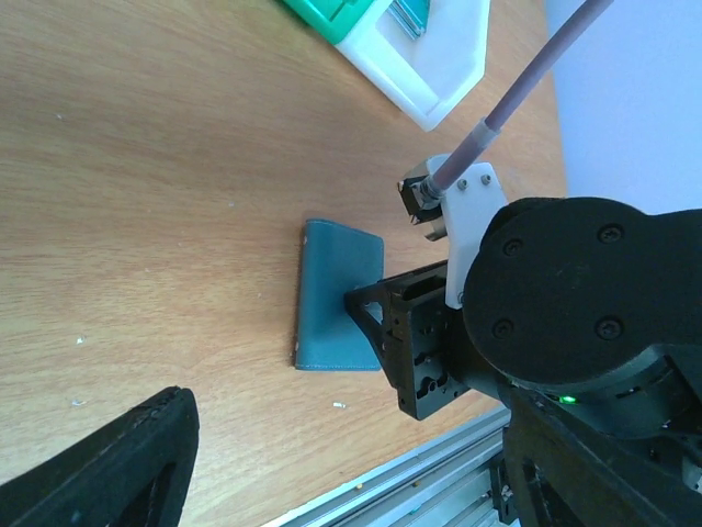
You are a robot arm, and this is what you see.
Query: What depth would a depth sensor at the camera report for the point at (x=329, y=485)? (in metres) Just the number.
Result: 0.303
Query: Depth order question: does the point at (x=279, y=130) come after the point at (x=171, y=506) going away from the camera?
Result: Yes.
Query: Report the depth value at the point at (x=116, y=402). (in metres) Just the number.
Result: 0.214
Query: distance from camera to the point at (x=657, y=21)? (in metres) Just the number.
Result: 0.679
Query: What is the depth value of the point at (x=613, y=100)? (in metres) Just the number.
Result: 0.718
Query: how far away is the point at (x=530, y=234) from the camera in this shot
(in metres) Just the number.
Result: 0.128
Query: Please compute the straight-line distance between the point at (x=279, y=130) and the point at (x=613, y=100). (in metres) Just the number.
Result: 0.671
